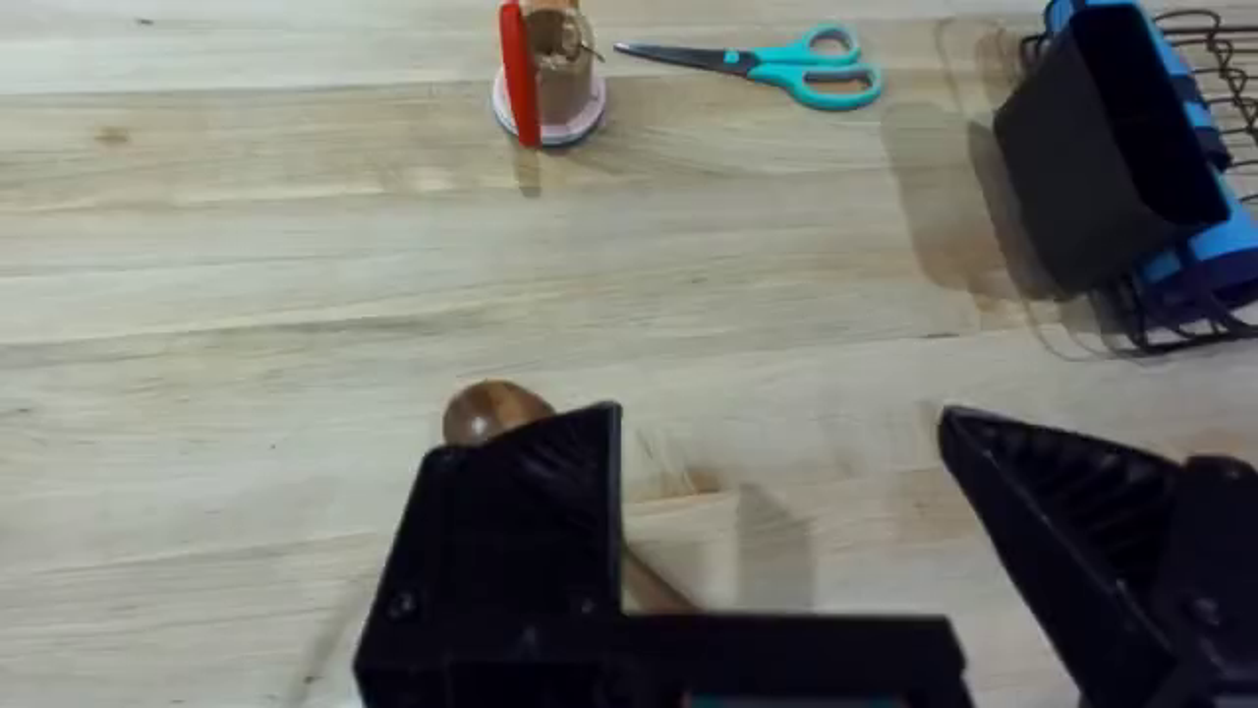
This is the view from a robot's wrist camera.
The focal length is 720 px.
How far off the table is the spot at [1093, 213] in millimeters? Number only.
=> 91
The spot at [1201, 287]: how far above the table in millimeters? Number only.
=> 80
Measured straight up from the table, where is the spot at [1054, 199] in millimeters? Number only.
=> 66
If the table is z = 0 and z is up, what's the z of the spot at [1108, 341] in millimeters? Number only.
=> 0
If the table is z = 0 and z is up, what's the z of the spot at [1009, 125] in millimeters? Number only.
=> 50
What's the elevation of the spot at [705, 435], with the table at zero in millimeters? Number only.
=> 0
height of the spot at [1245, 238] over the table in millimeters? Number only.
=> 95
